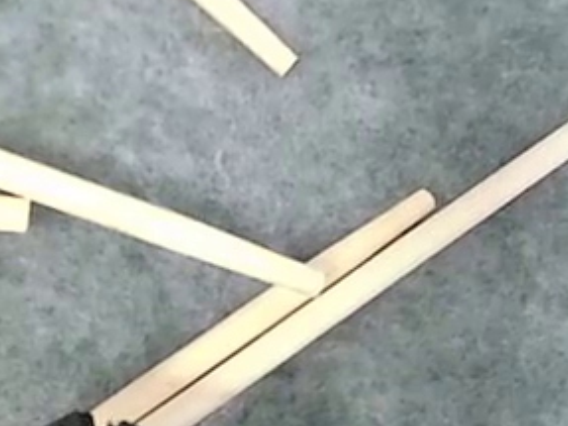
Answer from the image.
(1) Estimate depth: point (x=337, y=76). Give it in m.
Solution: 0.168 meters
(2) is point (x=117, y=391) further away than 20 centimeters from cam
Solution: nope
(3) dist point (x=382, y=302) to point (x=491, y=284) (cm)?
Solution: 2.1 centimeters
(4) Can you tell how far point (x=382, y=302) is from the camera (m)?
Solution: 0.161 meters
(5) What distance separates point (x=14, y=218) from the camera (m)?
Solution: 0.143 meters
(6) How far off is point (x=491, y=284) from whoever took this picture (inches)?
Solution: 6.6 inches
